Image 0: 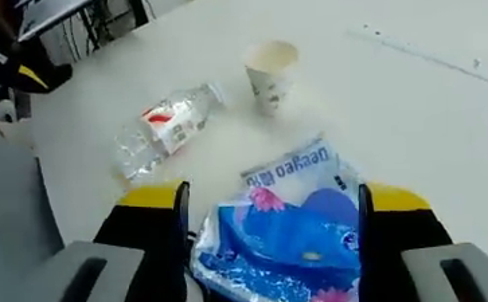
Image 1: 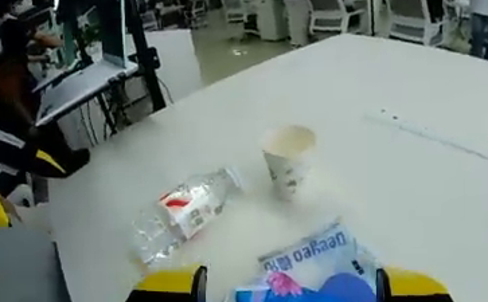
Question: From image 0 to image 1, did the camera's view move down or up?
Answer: up

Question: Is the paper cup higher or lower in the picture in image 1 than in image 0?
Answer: lower

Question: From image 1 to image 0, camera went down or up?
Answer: down

